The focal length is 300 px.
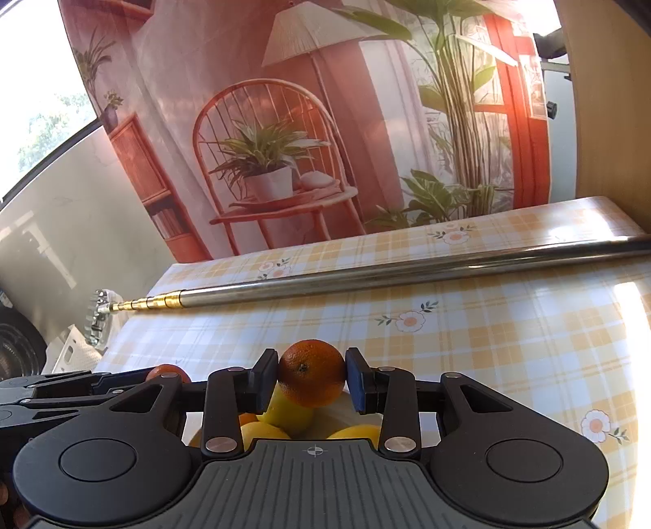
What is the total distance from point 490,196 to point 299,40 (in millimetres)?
560

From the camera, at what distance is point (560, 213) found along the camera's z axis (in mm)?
344

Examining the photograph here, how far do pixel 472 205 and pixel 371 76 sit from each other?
378 mm

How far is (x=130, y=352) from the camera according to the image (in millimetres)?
432

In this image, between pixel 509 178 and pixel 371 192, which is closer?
pixel 509 178

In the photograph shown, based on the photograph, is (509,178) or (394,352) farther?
(509,178)

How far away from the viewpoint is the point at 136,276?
4.078ft

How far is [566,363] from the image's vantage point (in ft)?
0.626

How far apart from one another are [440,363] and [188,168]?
0.833m

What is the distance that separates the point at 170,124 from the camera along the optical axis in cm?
70.7

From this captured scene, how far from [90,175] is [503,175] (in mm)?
1437

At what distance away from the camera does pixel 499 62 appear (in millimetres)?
407

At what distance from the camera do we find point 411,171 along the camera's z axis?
65.3 cm

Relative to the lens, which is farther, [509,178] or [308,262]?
[509,178]

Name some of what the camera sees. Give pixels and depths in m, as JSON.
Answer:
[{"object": "table", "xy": [509, 346], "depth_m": 0.233}, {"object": "lemons", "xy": [289, 411], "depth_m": 0.221}, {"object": "pole", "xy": [387, 277], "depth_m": 0.342}]

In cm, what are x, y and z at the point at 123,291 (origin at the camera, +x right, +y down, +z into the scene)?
(-88.8, 3.3, 123.9)

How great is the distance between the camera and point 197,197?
0.858 meters

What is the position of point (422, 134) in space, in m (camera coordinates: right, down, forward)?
(0.243, -0.330, 0.583)
